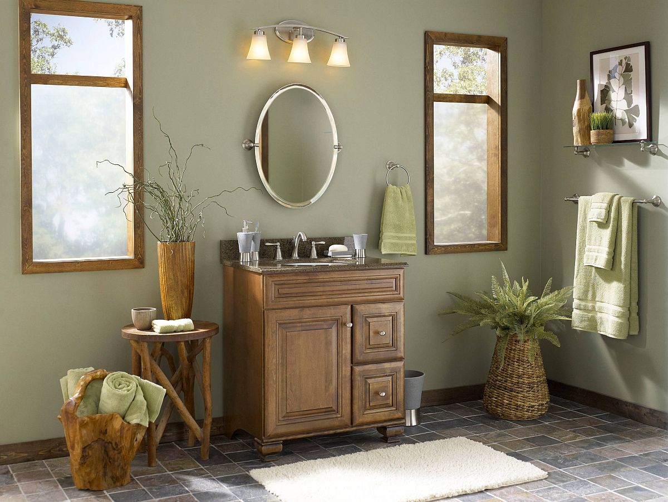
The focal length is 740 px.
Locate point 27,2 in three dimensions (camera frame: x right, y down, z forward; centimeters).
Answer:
(-132, -107, 316)

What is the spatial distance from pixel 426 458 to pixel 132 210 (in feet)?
5.77

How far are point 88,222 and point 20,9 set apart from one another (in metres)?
0.96

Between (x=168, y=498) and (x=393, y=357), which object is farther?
(x=393, y=357)

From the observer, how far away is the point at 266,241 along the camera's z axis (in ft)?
12.1

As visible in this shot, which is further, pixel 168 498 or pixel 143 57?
pixel 143 57

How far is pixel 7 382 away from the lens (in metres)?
3.23

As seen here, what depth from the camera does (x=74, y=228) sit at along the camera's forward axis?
11.1 ft

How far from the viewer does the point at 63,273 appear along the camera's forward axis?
10.9 feet

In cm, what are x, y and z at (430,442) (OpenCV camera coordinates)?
(46, 90, 347)

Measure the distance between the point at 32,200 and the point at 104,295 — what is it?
0.53m

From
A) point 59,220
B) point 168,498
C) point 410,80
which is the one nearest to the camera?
point 168,498

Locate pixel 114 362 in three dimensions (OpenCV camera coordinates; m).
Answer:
(-1.02, 0.52, 3.43)

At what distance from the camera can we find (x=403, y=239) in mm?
3932

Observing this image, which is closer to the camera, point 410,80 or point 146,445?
point 146,445

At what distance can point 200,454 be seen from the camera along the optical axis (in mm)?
3318

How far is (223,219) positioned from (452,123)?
147 centimetres

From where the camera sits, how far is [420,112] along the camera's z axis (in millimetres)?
4027

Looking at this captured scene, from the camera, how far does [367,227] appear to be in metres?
3.95

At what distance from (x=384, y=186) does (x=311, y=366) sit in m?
1.17

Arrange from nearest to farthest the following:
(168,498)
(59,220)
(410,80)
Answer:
(168,498) < (59,220) < (410,80)

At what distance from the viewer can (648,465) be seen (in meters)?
3.15

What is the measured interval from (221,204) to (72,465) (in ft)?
4.48
